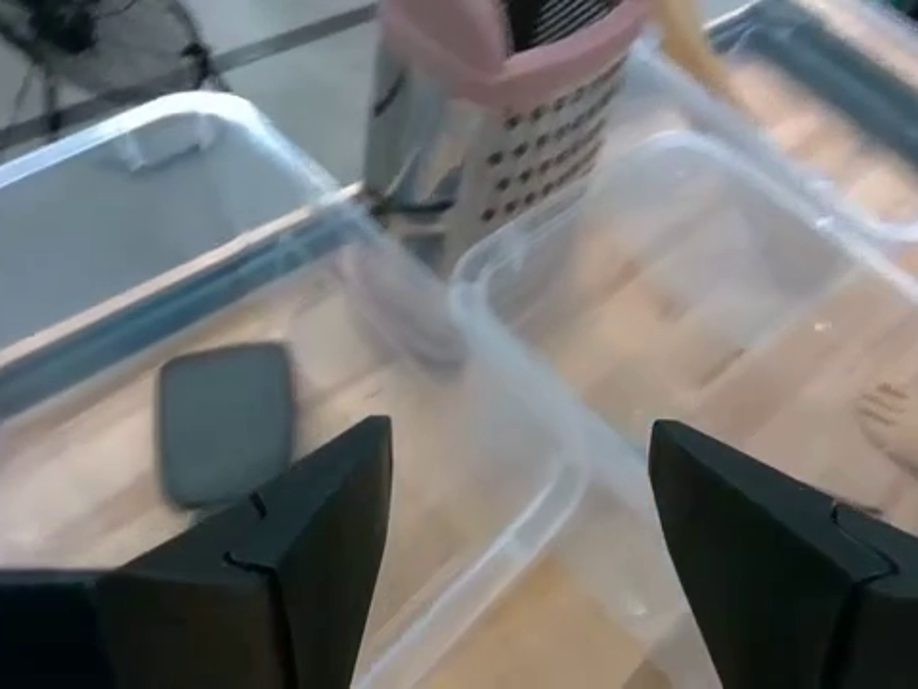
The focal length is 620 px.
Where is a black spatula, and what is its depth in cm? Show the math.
Position in the image: (224, 422)
Edges: (156, 433), (295, 417)
Apparent size = sqrt((295 - 156)**2 + (433 - 417)**2) = 140 px
Physical size ~ 7.5 cm
Distance from the camera = focal length * physical size / apparent size = 620 * 7.5 / 140 = 33.2 cm
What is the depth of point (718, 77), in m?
0.389
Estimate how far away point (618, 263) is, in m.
0.508
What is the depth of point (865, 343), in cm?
49.6
